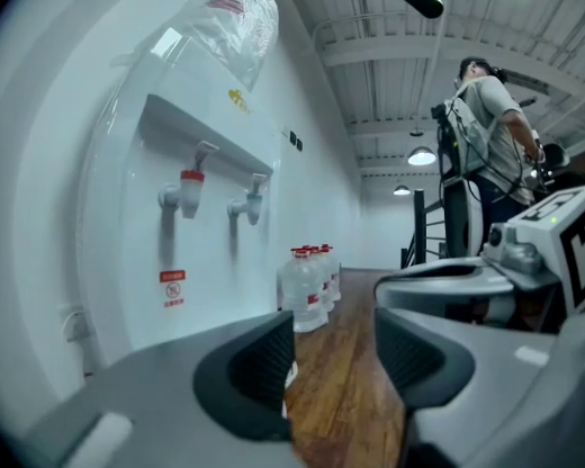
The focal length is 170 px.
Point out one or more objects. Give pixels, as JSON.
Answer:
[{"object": "standing person", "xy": [486, 134]}]

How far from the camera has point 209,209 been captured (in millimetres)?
230

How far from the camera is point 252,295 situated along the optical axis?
0.305 metres

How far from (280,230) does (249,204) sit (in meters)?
0.897

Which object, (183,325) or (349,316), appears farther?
(349,316)

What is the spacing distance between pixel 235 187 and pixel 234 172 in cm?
2.3

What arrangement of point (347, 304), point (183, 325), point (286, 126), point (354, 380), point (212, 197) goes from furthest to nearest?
point (347, 304) → point (286, 126) → point (354, 380) → point (212, 197) → point (183, 325)

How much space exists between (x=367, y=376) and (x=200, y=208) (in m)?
0.826

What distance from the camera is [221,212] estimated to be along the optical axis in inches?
9.77

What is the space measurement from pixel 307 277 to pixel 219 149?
0.871 meters

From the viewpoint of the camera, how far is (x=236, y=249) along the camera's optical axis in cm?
27.8

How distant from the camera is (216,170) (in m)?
0.232

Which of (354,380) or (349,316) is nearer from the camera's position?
(354,380)

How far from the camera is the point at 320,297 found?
3.356 feet

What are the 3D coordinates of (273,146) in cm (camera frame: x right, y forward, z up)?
(-4.0, 30.7, 16.7)

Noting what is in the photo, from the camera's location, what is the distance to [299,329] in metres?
0.957

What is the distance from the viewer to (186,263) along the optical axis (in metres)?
0.198

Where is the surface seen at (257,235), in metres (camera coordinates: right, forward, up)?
(-0.065, 0.313, -0.003)
